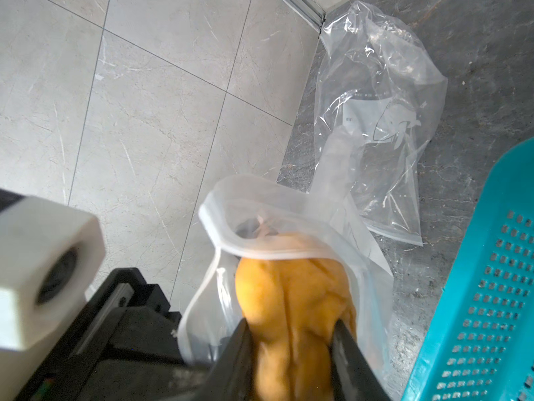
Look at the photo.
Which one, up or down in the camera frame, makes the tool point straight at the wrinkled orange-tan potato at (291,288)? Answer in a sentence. It's up.
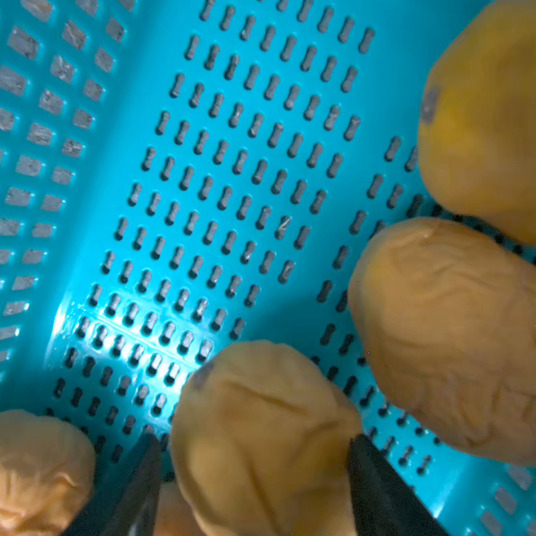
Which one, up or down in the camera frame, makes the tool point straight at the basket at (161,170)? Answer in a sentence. It's up.
